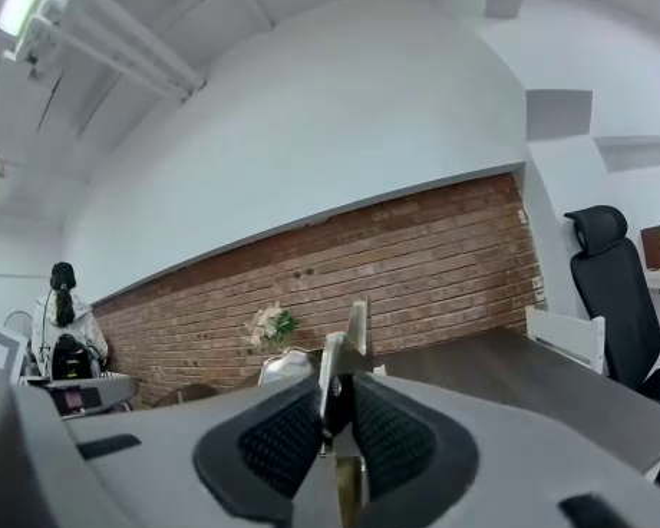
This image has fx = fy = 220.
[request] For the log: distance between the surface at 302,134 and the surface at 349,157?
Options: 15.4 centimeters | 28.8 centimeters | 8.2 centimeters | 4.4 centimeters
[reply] 28.8 centimeters
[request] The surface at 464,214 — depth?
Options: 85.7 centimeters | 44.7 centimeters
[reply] 85.7 centimeters
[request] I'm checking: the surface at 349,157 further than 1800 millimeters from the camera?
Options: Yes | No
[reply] No
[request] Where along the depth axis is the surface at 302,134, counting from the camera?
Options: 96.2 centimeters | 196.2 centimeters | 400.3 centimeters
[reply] 96.2 centimeters
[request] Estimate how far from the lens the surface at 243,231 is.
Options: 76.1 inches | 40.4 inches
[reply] 40.4 inches
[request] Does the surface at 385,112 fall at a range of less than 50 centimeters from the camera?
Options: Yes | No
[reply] No
